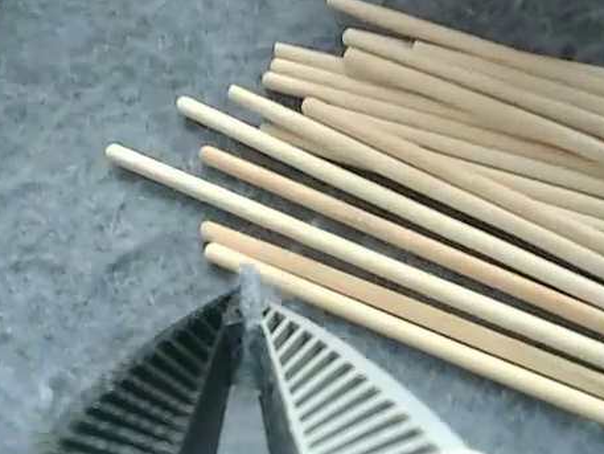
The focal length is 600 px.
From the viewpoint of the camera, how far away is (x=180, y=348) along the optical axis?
0.351 feet

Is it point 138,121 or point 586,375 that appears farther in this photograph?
point 138,121

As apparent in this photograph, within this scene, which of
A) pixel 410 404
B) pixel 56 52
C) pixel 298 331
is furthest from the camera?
pixel 56 52

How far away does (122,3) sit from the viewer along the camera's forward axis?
0.21m

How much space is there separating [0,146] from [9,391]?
78 mm

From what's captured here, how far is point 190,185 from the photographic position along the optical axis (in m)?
0.18

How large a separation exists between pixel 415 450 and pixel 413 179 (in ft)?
0.32

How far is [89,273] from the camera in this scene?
175mm

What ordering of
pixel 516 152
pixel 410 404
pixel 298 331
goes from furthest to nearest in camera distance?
pixel 516 152, pixel 298 331, pixel 410 404

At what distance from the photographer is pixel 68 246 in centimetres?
17.9

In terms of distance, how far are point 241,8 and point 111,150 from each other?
0.07 m

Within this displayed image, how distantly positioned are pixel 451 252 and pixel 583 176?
4.4 cm

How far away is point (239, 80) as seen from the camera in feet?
0.63

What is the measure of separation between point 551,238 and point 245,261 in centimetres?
8.3

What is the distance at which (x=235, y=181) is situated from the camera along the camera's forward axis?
0.18 meters

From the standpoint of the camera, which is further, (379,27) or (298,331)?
(379,27)

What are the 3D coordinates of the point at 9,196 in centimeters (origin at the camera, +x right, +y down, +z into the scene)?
(-9.2, -1.0, 18.5)

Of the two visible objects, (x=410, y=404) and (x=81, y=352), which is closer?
(x=410, y=404)

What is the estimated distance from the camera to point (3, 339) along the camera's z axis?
17.1 cm

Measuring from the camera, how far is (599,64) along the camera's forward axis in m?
0.18

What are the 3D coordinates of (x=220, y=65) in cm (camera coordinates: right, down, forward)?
(-2.7, -5.3, 19.5)

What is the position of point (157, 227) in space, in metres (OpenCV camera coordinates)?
(-0.043, 0.000, 0.179)

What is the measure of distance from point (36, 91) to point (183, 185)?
0.07 meters
